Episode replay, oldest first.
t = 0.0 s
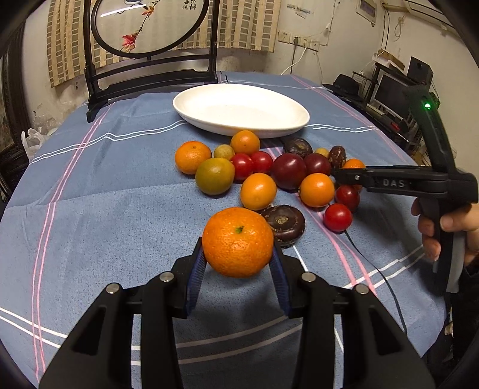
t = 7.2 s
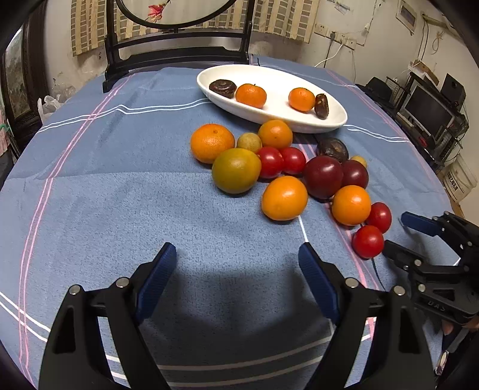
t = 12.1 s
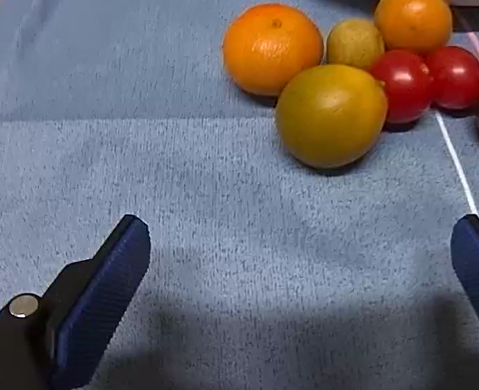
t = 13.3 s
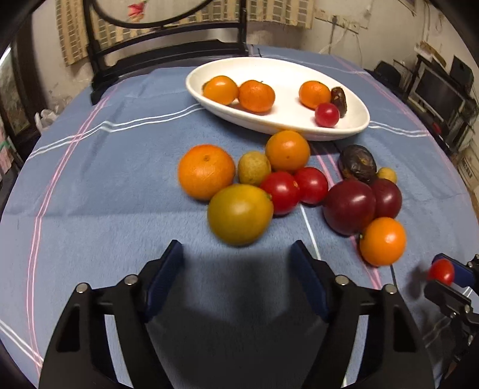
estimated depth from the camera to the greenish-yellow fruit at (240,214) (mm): 101
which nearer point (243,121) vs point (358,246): point (358,246)
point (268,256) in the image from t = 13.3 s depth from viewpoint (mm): 117
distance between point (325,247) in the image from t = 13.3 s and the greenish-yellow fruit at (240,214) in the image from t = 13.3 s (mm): 71
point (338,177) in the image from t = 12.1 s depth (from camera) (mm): 155
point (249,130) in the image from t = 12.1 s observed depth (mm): 171
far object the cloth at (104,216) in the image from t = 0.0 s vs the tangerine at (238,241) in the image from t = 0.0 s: cloth
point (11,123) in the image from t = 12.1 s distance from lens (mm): 184
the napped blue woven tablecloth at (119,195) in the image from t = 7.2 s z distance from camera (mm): 144
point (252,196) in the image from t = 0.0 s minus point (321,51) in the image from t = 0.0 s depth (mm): -770
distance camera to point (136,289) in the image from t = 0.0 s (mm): 73
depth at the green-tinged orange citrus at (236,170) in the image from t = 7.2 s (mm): 139
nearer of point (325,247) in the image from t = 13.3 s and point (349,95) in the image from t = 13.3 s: point (325,247) in the image from t = 13.3 s
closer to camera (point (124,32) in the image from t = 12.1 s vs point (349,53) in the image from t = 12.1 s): point (349,53) in the image from t = 12.1 s
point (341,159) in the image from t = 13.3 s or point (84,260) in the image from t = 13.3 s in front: point (84,260) in the image from t = 13.3 s
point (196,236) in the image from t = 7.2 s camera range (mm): 133
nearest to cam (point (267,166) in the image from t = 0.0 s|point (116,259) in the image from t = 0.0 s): point (116,259) in the image from t = 0.0 s
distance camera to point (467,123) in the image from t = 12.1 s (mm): 161
